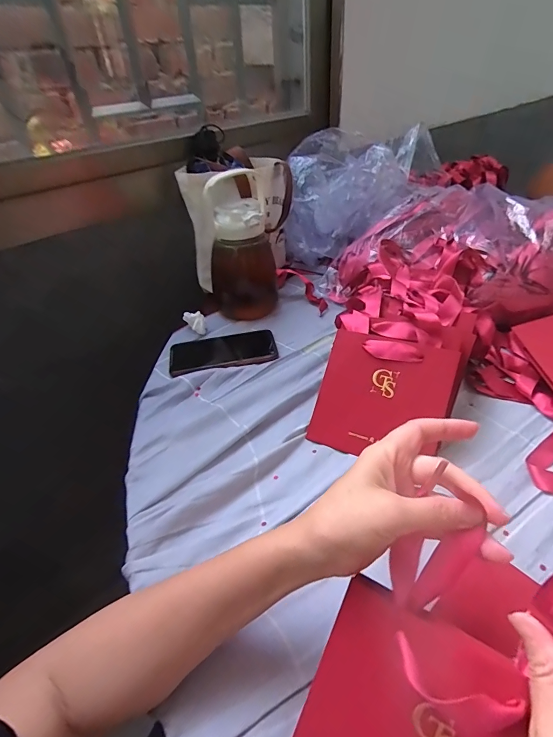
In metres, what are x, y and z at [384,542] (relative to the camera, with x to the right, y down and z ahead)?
(0.066, 0.107, 0.229)

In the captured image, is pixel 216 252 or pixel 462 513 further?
pixel 216 252

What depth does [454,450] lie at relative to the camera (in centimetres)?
41.9

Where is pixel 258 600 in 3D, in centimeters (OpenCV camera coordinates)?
(-1.2, 15.3, 24.7)

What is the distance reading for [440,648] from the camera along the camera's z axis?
222 millimetres

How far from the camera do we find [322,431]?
1.443 ft

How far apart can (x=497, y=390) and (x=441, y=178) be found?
55.1 centimetres

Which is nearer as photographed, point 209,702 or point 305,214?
point 209,702

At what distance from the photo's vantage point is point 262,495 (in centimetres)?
39.3

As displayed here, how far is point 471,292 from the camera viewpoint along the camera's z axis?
54.8cm

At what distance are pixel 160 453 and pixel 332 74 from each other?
0.86m

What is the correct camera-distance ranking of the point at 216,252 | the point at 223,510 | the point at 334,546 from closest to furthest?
the point at 334,546 < the point at 223,510 < the point at 216,252

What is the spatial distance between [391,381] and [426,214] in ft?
1.18

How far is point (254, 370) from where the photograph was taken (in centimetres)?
54.5

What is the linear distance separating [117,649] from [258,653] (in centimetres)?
10.5

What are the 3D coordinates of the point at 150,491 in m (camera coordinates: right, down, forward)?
(-0.137, 0.134, 0.406)

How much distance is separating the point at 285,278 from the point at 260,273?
13.7 centimetres

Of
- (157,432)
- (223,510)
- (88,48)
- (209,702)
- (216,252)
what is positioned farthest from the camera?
(88,48)

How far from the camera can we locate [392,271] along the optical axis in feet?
1.93

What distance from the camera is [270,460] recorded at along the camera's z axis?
16.45 inches

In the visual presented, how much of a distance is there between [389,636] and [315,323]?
0.47m

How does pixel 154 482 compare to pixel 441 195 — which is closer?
pixel 154 482

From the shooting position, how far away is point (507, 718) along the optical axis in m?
0.19
